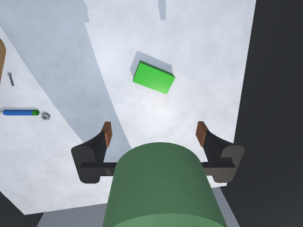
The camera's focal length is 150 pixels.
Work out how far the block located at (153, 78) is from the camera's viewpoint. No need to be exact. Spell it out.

twenty-nine centimetres

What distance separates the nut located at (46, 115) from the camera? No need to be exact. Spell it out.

thirty-four centimetres

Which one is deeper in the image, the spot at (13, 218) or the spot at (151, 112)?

the spot at (13, 218)

